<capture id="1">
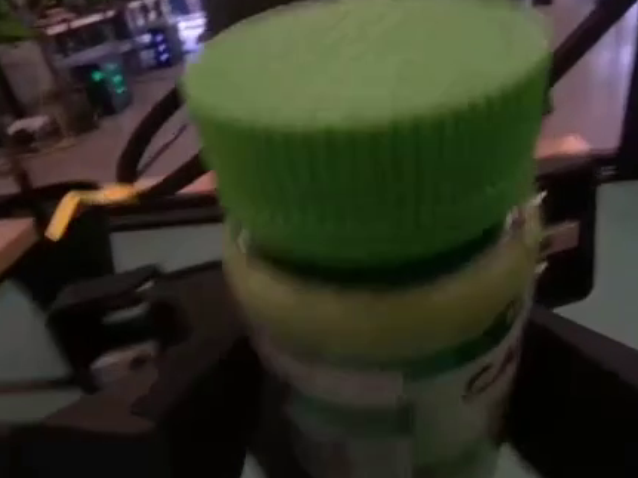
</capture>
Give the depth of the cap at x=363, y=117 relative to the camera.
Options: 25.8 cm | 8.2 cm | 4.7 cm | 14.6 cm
4.7 cm
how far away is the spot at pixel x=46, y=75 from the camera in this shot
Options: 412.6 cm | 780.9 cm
412.6 cm
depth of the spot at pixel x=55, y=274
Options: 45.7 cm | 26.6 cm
45.7 cm
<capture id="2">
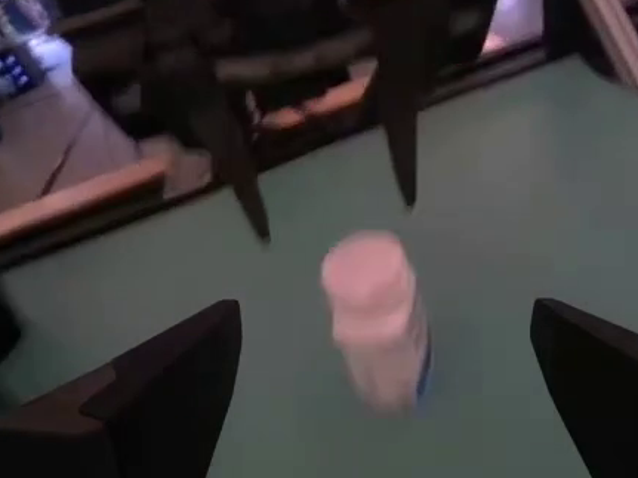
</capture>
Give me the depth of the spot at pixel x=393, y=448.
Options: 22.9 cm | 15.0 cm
22.9 cm
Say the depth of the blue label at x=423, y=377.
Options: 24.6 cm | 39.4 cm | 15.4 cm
24.6 cm
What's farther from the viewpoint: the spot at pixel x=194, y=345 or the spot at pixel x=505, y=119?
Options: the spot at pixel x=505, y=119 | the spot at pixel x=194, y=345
the spot at pixel x=505, y=119
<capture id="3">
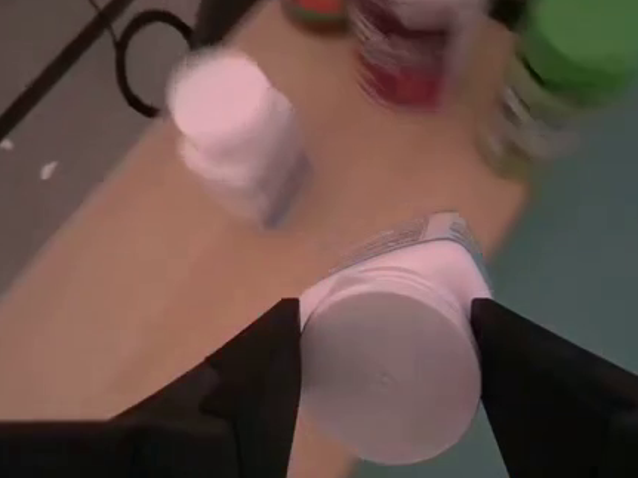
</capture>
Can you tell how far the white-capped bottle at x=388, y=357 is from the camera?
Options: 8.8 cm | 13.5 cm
8.8 cm
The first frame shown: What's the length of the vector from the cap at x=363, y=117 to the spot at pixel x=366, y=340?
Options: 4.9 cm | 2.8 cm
2.8 cm
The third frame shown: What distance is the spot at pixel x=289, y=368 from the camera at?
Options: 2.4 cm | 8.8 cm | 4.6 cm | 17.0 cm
8.8 cm
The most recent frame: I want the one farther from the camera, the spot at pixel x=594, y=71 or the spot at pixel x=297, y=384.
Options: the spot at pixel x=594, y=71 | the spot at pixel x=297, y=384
the spot at pixel x=594, y=71
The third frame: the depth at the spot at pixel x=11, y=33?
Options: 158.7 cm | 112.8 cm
158.7 cm
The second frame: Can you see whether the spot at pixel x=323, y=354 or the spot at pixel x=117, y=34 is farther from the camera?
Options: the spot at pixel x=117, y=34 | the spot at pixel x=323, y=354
the spot at pixel x=323, y=354
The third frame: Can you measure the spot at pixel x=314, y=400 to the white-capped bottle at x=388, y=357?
1.8 cm.
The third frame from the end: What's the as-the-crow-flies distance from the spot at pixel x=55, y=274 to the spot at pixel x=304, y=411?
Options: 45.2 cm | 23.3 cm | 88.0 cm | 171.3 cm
45.2 cm
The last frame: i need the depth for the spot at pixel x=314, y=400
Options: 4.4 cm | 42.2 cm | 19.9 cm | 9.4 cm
9.4 cm
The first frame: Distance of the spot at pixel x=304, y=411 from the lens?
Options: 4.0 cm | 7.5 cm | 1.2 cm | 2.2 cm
7.5 cm
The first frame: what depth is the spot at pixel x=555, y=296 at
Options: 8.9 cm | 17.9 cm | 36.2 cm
17.9 cm
